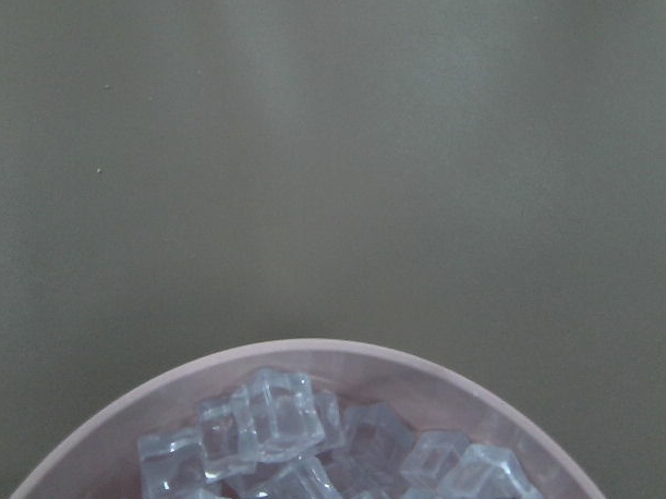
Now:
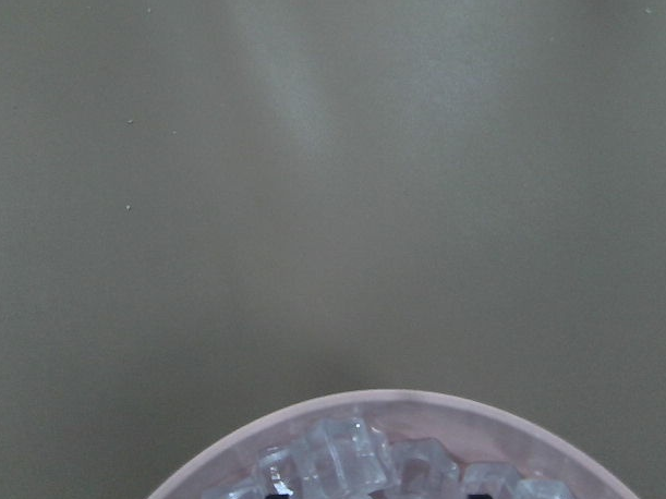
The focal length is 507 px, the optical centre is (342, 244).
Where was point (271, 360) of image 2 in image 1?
[232, 328]
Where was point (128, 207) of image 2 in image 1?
[98, 170]
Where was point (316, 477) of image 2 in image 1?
[253, 430]
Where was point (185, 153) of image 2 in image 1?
[161, 119]
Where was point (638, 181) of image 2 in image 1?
[620, 167]
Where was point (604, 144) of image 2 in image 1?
[587, 129]
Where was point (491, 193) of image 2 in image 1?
[468, 173]
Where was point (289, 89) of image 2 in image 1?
[270, 62]
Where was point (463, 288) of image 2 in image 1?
[433, 266]
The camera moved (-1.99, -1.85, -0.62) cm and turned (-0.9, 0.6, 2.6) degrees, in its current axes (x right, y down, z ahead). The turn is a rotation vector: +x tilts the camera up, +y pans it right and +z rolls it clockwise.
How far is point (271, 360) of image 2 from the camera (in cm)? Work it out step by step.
Match in image 1: (232, 328)
Lens distortion: small
Without the rotation = (232, 328) rotated by (0.9, -0.6, -2.6) degrees = (230, 325)
Shift in x = 230 - 271 = -41 px
Pixels from centre = 230 - 342 = -112 px
Depth = (focal length * move right - pixels from centre * move ahead) / shift = (507 * (-1.99) - (-112) * (-0.62)) / (-41) = (-1008.93 - 69.44) / (-41) = -1078.37 / (-41) = 26.3 cm
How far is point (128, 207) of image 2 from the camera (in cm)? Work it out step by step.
Match in image 1: (98, 170)
Lens distortion: small
Without the rotation = (98, 170) rotated by (0.9, -0.6, -2.6) degrees = (88, 173)
Shift in x = 88 - 128 = -40 px
Pixels from centre = 88 - 342 = -254 px
Depth = (focal length * move right - pixels from centre * move ahead) / shift = (507 * (-1.99) - (-254) * (-0.62)) / (-40) = (-1008.93 - 157.48) / (-40) = -1166.41 / (-40) = 29.2 cm
